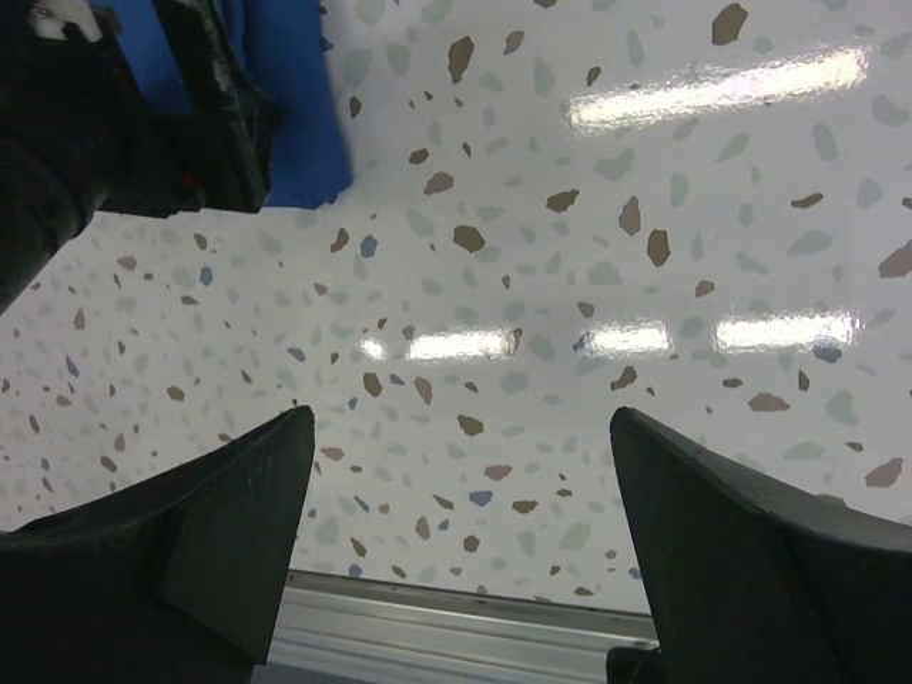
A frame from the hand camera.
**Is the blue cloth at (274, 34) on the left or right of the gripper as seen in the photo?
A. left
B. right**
A.

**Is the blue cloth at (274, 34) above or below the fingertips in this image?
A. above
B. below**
A.

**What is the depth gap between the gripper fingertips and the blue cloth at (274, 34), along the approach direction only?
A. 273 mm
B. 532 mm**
A.

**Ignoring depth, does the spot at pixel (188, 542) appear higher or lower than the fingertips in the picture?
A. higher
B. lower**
B.

